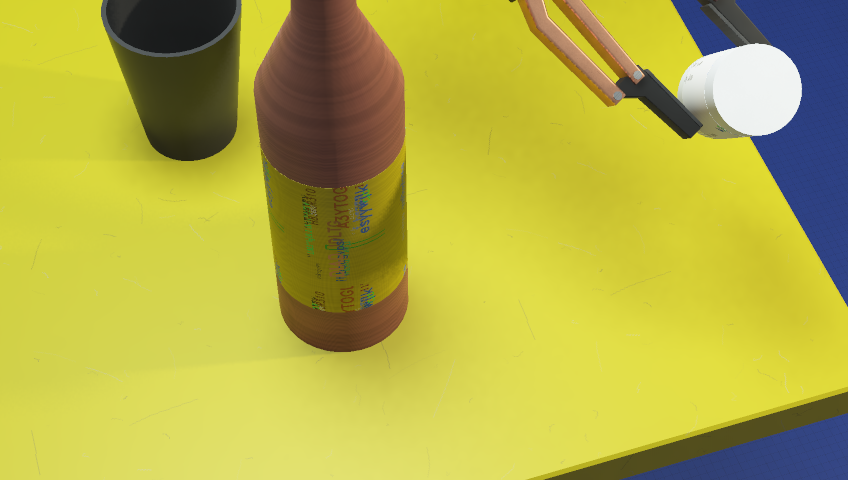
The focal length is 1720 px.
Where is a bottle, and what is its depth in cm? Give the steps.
Pixel: (741, 91)
Edges: (729, 49), (750, 136)
Span in pixels = √((750 − 729)² + (136 − 49)²) = 89 px
Actual span ≈ 4.5 cm
Depth = focal length × actual span / span in pixels = 1720 × 4.5 / 89 = 87.0 cm
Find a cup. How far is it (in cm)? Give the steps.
Pixel: (181, 83)
Edges: (125, 80), (238, 80)
Span in pixels = 238 − 125 = 113 px
Actual span ≈ 6.8 cm
Depth = focal length × actual span / span in pixels = 1720 × 6.8 / 113 = 103.5 cm
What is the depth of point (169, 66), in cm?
99.4
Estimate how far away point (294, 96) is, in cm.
83.6
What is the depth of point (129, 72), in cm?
101.5
